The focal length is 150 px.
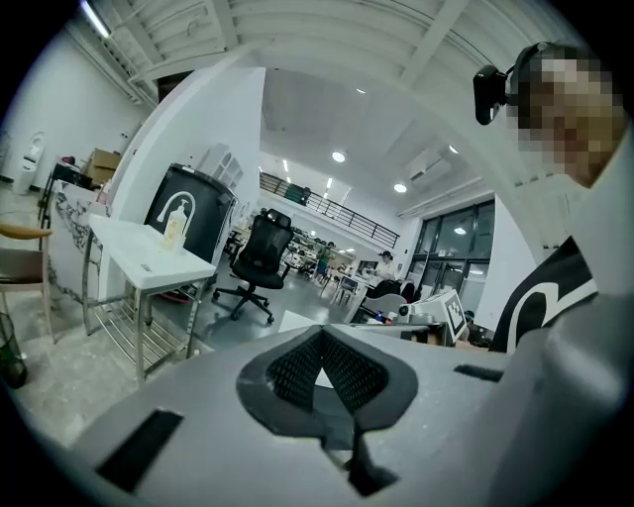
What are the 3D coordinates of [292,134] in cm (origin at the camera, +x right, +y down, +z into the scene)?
(-110.8, -495.8, 536.4)

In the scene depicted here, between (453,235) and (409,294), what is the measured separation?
8.710ft

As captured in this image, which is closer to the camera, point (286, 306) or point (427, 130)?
point (286, 306)

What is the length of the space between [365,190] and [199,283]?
24.125 ft

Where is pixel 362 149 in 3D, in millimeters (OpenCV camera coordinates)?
(1665, -3944, 5023)

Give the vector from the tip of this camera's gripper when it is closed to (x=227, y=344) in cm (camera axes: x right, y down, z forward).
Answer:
(-64.2, 59.5, 73.7)

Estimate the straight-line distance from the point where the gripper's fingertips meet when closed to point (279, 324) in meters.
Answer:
1.598

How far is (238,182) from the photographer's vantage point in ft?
9.750

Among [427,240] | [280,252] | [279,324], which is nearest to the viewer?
[279,324]

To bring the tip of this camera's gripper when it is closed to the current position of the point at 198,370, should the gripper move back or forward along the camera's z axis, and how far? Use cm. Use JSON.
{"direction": "back", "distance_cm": 6.2}

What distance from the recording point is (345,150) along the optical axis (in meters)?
5.342

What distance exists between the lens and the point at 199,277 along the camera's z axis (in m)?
0.657

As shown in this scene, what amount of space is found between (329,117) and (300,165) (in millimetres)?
2542

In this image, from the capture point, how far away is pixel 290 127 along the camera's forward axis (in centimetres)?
508.8

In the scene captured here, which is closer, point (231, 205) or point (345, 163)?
point (231, 205)

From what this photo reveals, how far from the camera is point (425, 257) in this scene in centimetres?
506.1

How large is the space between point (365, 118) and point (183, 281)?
5.981m

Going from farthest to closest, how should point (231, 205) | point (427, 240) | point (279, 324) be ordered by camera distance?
point (427, 240), point (279, 324), point (231, 205)

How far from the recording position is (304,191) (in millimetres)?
6575

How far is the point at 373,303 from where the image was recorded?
152.3cm

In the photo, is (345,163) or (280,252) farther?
(345,163)

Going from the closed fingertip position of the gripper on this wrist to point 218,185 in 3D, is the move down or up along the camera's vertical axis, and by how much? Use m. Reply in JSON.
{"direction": "up", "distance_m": 0.565}

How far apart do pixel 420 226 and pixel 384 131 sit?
412.8 centimetres

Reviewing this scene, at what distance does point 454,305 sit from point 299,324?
2.087 ft

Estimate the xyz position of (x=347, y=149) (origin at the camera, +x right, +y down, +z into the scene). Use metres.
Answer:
(1.128, -4.075, 5.260)

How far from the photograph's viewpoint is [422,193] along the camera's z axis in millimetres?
5420

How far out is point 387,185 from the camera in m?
5.985
